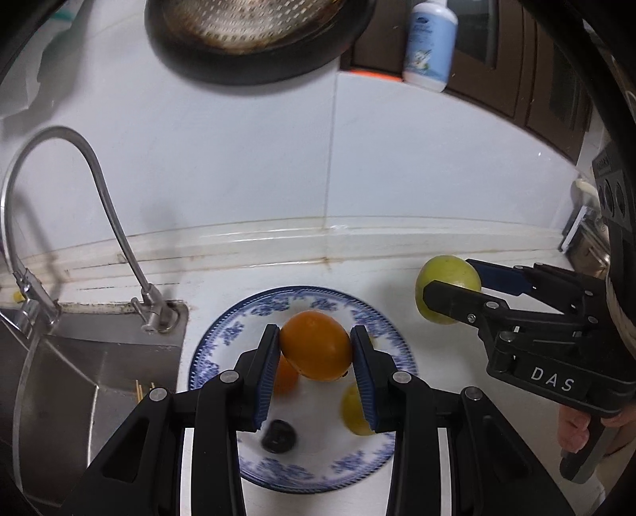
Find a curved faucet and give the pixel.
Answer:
(102, 190)

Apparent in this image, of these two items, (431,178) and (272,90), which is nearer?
(272,90)

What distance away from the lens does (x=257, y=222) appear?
0.302 metres

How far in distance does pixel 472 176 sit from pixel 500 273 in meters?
0.237

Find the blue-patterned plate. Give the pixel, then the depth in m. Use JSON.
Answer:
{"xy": [254, 318], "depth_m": 0.255}

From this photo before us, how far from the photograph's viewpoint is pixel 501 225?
14.44 inches

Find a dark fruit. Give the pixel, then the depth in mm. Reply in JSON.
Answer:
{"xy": [279, 436], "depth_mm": 155}

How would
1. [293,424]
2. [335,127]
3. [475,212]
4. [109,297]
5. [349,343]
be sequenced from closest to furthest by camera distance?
1. [349,343]
2. [293,424]
3. [335,127]
4. [109,297]
5. [475,212]

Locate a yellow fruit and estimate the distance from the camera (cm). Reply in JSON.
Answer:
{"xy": [351, 407], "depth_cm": 16.2}

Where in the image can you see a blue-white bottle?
[431,44]

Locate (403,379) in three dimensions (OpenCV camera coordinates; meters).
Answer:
(0.030, 0.037, 0.073)

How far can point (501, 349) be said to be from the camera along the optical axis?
0.074 m

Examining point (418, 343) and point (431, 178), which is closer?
point (418, 343)

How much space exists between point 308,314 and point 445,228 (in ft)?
1.082

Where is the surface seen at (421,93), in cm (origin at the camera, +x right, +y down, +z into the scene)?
(12.2, -20.3, 20.7)

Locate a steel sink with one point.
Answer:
(59, 381)

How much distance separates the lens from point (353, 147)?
0.825 ft

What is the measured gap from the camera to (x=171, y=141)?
0.207 meters

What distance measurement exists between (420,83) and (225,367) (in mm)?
388

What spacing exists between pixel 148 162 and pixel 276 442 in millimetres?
312

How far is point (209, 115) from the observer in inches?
7.83

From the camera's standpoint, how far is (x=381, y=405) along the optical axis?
2.62 inches

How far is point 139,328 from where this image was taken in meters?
0.254
